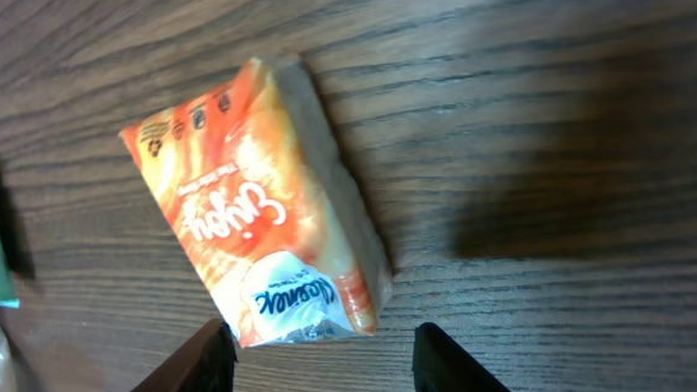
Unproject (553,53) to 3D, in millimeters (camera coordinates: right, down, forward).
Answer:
(44, -31, 87)

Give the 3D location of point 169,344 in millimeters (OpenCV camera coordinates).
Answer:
(-82, 69, 179)

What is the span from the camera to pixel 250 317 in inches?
3.97

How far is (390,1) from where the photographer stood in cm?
9.5

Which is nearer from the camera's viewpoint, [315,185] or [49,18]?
[315,185]

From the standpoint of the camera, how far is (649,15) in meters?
0.079

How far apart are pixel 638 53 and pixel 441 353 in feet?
0.235

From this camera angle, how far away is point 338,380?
146 millimetres

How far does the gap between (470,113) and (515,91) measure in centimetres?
1.1

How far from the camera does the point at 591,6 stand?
82 millimetres

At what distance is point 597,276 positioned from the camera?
10.0 centimetres

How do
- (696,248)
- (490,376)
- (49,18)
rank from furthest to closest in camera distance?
1. (49,18)
2. (696,248)
3. (490,376)

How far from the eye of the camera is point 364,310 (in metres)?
0.097

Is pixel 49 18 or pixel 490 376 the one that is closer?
pixel 490 376

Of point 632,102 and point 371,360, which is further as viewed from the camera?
point 371,360

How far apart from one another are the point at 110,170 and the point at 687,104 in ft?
0.580

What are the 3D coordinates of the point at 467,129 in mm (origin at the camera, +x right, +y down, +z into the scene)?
(29, -16, 99)

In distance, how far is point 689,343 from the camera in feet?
0.321

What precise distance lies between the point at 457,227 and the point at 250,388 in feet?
0.390

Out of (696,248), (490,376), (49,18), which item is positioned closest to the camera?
(490,376)

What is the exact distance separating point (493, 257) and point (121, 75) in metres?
0.133

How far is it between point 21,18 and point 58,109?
34mm

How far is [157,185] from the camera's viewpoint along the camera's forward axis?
101mm
